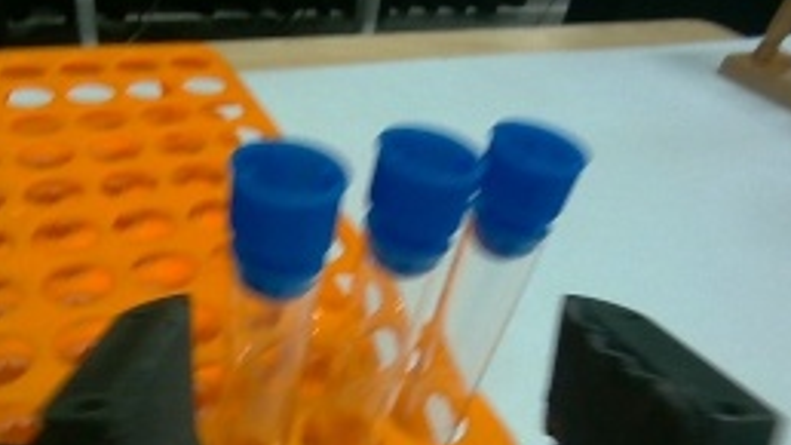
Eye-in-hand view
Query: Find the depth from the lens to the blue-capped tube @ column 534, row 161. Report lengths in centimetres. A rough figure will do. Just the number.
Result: 11
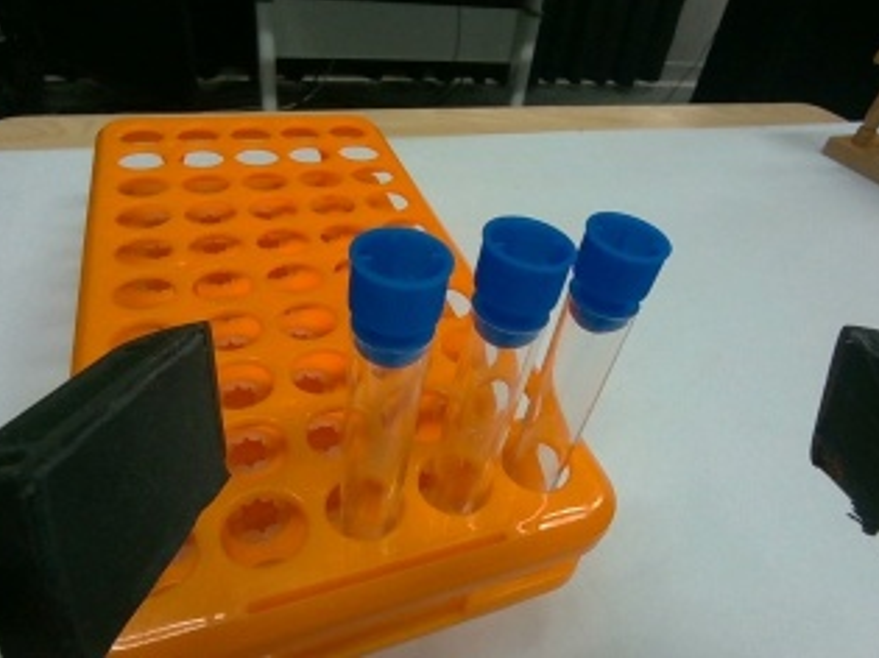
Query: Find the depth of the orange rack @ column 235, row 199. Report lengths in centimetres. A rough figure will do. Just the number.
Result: 23
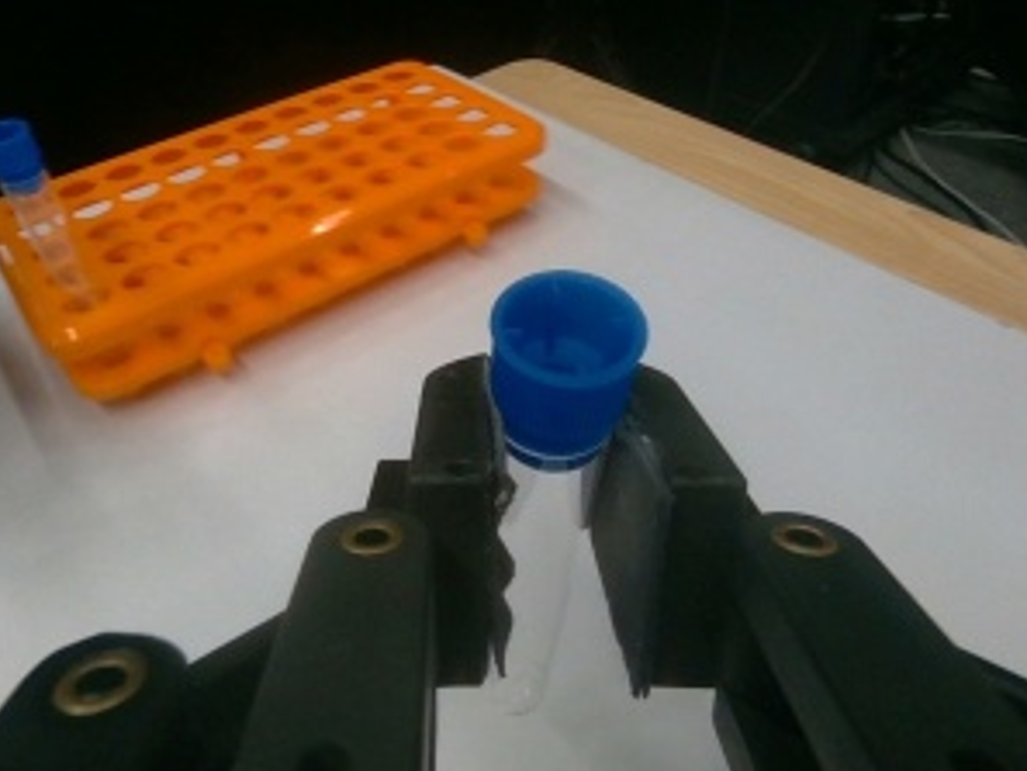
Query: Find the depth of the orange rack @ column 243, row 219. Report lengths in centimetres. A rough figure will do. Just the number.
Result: 32
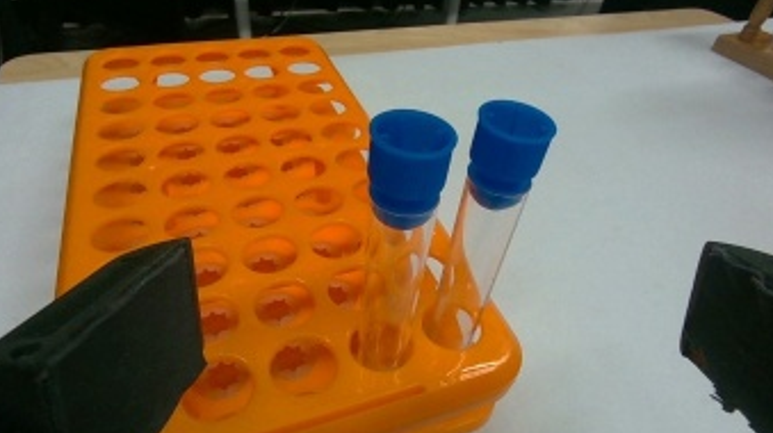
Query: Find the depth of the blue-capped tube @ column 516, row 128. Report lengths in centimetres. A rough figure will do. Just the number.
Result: 10
